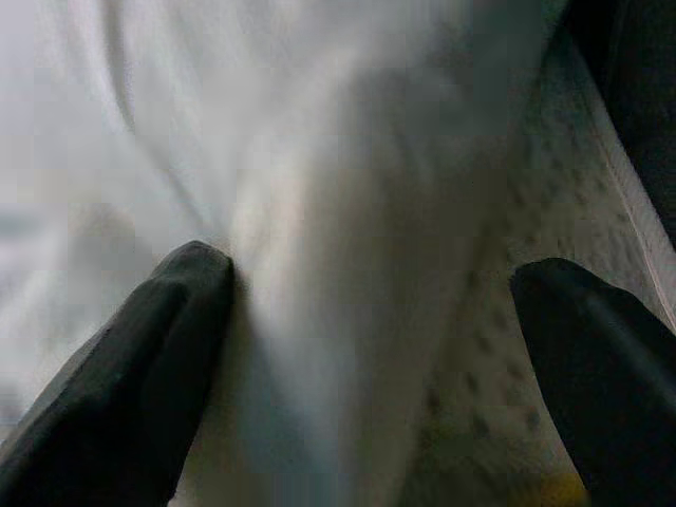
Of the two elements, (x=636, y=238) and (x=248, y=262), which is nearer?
(x=248, y=262)

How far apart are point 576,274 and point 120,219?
10.3 cm

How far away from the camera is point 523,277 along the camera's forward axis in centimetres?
9.5

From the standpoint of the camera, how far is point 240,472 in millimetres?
77

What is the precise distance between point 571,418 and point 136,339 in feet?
0.249

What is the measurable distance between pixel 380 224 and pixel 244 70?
0.055 metres

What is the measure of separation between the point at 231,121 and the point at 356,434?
77mm

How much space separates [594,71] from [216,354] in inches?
14.36

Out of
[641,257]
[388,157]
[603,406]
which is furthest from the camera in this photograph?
[641,257]

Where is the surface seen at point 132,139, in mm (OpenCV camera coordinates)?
(-53, -28, 111)

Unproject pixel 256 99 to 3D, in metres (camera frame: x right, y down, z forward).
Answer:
(-0.020, -0.037, 0.107)

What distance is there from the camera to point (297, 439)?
0.254 feet

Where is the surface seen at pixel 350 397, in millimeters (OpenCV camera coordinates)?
(2, 27, 80)

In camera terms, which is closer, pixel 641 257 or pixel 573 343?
pixel 573 343

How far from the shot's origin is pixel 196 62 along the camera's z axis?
110mm

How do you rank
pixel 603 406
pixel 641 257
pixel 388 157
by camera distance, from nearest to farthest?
1. pixel 603 406
2. pixel 388 157
3. pixel 641 257

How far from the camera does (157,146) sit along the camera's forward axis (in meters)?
0.110

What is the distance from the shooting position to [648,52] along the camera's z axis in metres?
0.275

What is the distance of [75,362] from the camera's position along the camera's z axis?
2.46 inches

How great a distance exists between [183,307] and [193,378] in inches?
0.51

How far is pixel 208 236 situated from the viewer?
0.339 ft

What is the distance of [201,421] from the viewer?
7.8 centimetres

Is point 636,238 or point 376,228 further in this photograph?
point 636,238
